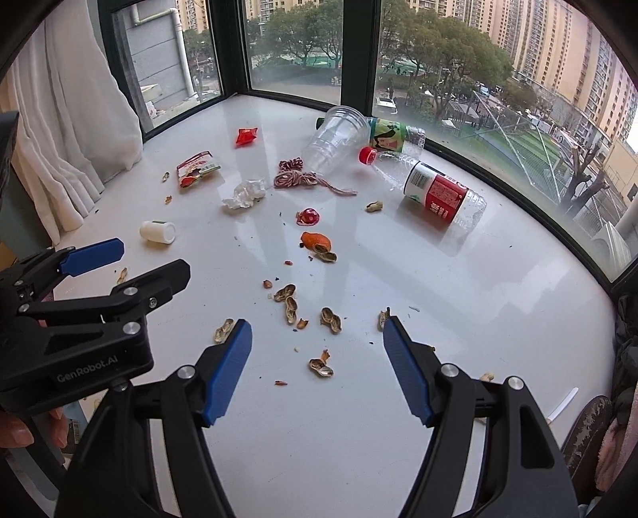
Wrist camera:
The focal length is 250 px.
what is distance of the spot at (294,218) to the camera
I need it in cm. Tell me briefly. The camera sees the spot at (294,218) at a depth of 34.9 centimeters.
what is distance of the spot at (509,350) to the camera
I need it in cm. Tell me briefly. The camera sees the spot at (509,350) at a depth of 22.9 centimeters.
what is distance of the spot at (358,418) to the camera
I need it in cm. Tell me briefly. The camera sees the spot at (358,418) at a depth of 20.6 centimeters.
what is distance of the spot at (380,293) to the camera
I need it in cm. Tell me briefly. The camera sees the spot at (380,293) at a depth of 28.1 centimeters.
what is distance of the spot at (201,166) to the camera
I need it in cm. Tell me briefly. The camera sees the spot at (201,166) at a depth of 41.1 centimeters.
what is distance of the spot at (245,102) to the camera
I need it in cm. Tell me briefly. The camera sees the spot at (245,102) at a depth of 64.9 centimeters.
